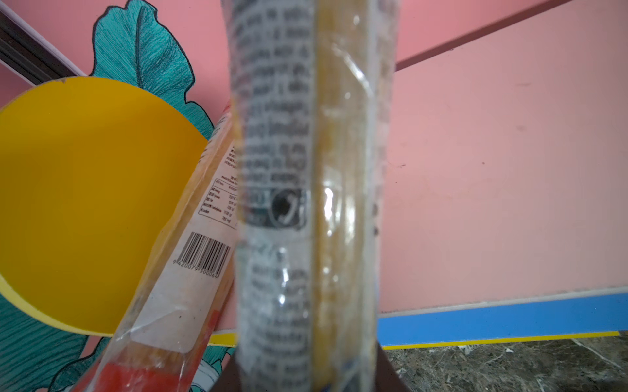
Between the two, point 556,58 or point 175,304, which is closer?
point 175,304

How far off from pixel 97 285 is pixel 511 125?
291 mm

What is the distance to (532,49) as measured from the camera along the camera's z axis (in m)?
0.169

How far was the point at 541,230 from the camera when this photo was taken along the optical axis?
11.3 centimetres

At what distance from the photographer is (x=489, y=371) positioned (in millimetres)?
370

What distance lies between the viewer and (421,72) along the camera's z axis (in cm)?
20.4

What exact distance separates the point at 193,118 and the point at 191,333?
329 millimetres

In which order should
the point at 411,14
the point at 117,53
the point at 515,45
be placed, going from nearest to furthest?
the point at 515,45
the point at 411,14
the point at 117,53

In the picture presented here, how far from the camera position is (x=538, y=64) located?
161mm

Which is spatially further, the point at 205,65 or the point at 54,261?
the point at 205,65

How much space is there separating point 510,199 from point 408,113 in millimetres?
94

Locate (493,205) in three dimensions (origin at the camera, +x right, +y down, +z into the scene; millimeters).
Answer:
(108, 9, 128)

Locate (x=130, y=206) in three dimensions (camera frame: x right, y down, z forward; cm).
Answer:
(-14.0, 1.3, 17.4)

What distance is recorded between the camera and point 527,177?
128 millimetres

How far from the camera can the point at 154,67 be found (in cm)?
30.3

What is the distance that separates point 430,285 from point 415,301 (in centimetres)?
1.2

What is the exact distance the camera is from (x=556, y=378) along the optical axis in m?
0.340
